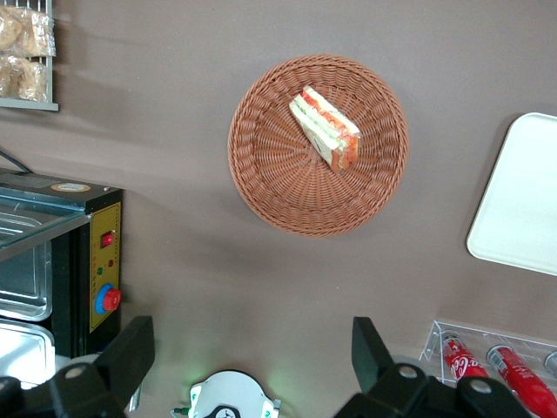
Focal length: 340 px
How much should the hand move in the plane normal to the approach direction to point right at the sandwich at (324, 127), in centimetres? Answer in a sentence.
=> It's 7.8 cm right and 12.1 cm up.
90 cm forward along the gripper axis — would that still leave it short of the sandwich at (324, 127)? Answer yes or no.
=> no
